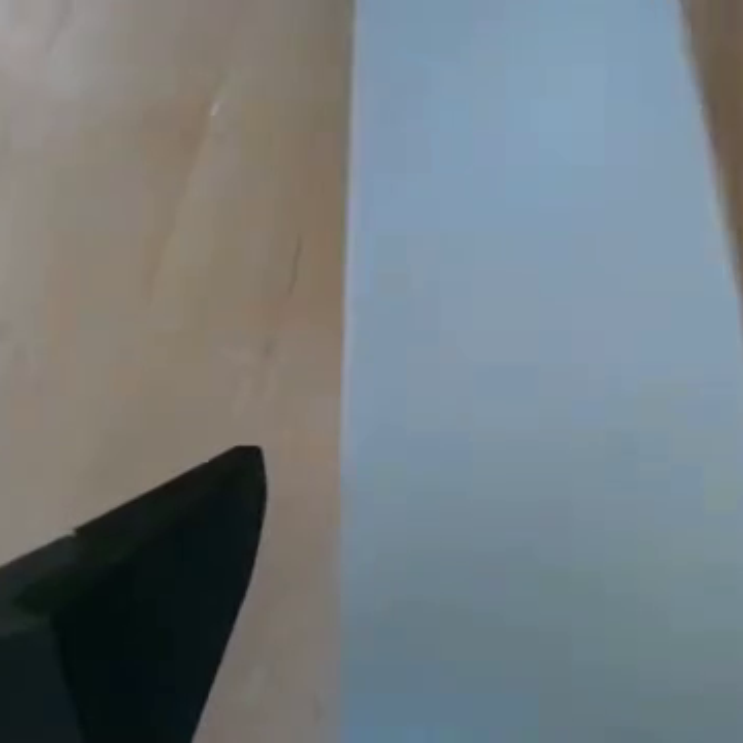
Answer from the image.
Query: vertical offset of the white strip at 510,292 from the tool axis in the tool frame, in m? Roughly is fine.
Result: up 0.03 m
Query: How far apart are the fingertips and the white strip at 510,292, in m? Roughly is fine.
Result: about 0.03 m
